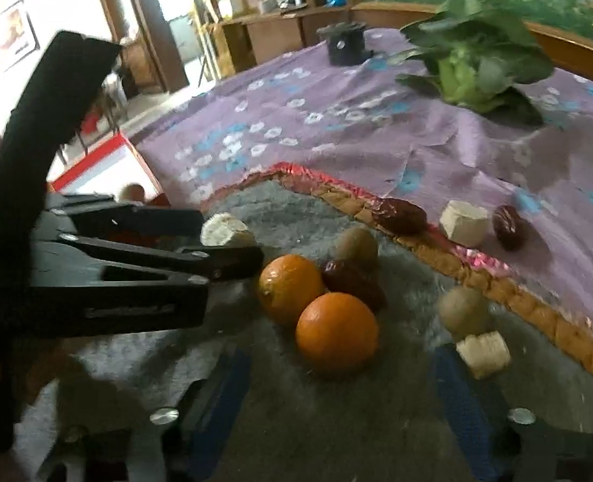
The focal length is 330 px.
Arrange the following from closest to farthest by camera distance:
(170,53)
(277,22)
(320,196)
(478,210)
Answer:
(478,210) → (320,196) → (277,22) → (170,53)

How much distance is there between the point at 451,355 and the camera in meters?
0.095

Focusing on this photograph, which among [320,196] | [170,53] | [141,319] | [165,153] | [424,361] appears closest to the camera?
[141,319]

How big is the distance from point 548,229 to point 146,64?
4.250 metres

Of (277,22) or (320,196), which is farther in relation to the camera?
(277,22)

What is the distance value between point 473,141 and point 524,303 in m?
0.141

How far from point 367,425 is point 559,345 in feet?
0.316

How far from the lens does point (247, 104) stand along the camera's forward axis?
1.312 feet

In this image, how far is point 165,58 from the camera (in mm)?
3087

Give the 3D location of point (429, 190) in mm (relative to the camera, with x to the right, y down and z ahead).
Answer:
(87, -35, 206)

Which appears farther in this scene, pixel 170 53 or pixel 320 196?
pixel 170 53

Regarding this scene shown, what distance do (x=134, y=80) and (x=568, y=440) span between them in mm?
4847

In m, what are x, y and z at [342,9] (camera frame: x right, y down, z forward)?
(0.166, -1.008, 1.178)

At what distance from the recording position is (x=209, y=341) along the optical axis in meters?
0.165

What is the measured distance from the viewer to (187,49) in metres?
3.711

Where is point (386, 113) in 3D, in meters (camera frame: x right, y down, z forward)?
(0.086, -0.128, 0.304)

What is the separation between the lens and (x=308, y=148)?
0.910ft

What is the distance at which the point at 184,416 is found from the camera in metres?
0.075

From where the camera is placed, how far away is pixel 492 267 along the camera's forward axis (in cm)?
14.8

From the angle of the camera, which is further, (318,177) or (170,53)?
(170,53)

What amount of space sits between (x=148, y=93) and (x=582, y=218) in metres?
4.509

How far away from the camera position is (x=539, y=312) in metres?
0.123

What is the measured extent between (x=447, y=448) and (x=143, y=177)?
0.335m
